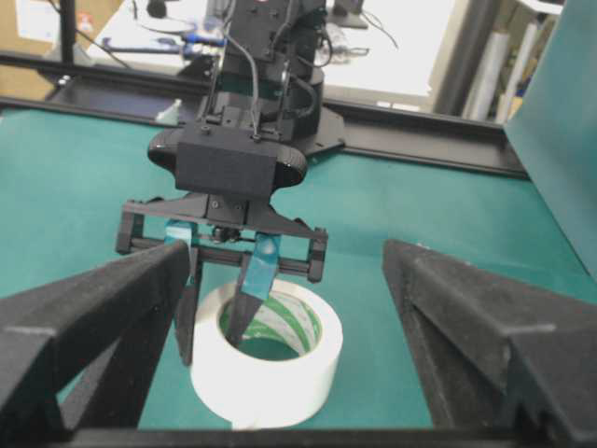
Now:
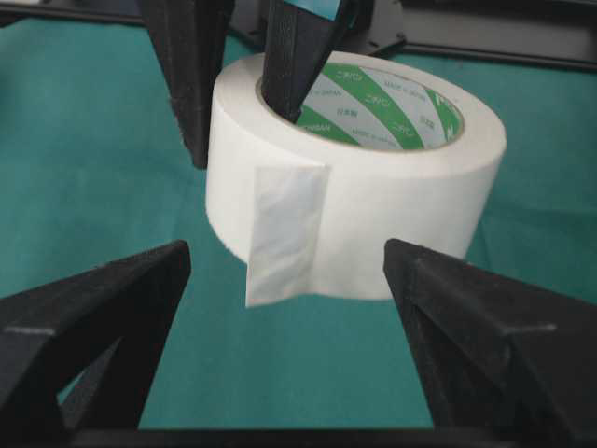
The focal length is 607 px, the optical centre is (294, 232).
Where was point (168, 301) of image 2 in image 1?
on the gripper
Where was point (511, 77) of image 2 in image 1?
[430, 175]
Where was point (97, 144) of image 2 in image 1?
[87, 201]
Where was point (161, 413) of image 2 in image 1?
hidden
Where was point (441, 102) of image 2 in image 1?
moved
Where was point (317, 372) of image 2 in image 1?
hidden
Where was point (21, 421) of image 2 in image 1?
on the gripper
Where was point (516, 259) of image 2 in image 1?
hidden
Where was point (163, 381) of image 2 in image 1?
hidden
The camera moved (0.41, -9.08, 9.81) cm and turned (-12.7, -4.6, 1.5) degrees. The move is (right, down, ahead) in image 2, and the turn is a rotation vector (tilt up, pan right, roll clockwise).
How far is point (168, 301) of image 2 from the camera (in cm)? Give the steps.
In image 1: it moves with the camera, so can't triangulate
Depth: about 14.1 cm
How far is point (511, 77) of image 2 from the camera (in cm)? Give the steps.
In image 1: (430, 175)
Lens distortion: small
Corrected for the turn = (430, 175) rotated by (12.7, 4.6, -1.5) degrees = (487, 26)
Parallax in y = 26 - 77 = -51 px
Pixels from centre = 26 - 232 = -206 px
Depth = (focal length * move down - pixels from centre * move ahead) / parallax = (607 * (-9.08) - (-206) * 9.81) / (-51) = (-5511.56 - (-2020.86)) / (-51) = -3490.7 / (-51) = 68.4 cm
